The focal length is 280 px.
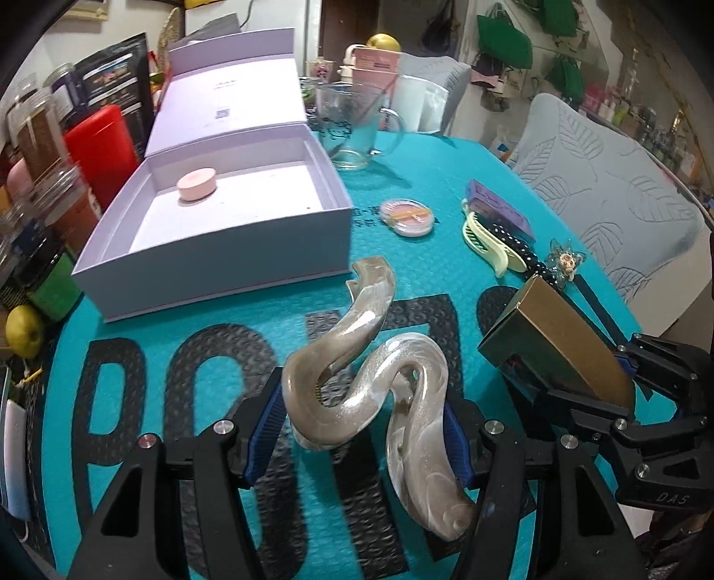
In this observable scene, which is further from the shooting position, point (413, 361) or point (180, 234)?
point (180, 234)

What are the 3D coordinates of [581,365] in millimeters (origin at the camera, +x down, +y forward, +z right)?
(29, 92, 104)

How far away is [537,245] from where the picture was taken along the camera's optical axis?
26.5cm

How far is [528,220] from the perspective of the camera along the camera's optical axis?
295 mm

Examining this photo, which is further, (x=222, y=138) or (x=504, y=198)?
(x=504, y=198)

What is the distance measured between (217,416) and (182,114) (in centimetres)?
38.6

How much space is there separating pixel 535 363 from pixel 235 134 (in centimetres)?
37.0

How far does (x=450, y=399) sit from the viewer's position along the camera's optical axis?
9.0cm

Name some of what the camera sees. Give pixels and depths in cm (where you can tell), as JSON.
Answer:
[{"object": "open lavender box", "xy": [214, 254], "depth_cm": 15.9}, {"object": "clear round tin", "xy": [407, 218]}, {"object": "glass mug", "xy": [353, 129]}, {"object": "teal mat", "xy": [446, 188], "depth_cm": 31.9}, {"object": "pink round case", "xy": [196, 184], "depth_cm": 24.9}]

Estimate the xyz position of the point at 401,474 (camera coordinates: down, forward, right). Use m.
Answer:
(0.062, 0.084, 0.017)

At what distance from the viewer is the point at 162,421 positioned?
0.413 feet

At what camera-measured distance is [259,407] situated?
0.276 ft

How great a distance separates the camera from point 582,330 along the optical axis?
104 mm

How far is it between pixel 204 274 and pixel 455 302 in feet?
0.606

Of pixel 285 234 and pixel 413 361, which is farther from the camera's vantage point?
pixel 285 234

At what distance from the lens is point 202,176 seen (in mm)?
261

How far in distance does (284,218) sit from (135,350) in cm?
14.7

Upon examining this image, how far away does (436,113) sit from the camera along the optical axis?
0.386 metres
